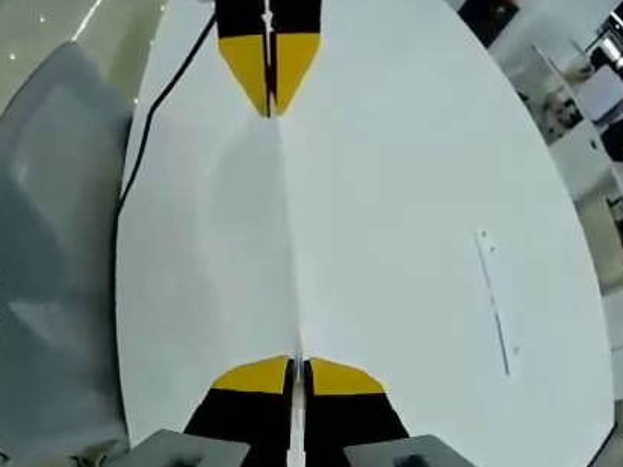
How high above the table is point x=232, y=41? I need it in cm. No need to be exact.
approx. 28 cm
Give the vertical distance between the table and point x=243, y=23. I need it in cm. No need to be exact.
approx. 29 cm
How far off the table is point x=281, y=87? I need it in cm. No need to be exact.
approx. 27 cm
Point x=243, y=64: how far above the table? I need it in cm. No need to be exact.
approx. 27 cm
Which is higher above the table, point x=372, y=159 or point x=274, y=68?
point x=274, y=68
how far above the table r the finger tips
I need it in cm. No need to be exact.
approx. 24 cm
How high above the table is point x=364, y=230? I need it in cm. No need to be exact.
approx. 0 cm
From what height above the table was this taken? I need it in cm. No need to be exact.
approx. 37 cm
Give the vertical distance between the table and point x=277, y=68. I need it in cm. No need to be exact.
approx. 27 cm
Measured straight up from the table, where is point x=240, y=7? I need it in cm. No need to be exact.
approx. 30 cm
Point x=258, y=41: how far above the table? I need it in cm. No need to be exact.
approx. 28 cm
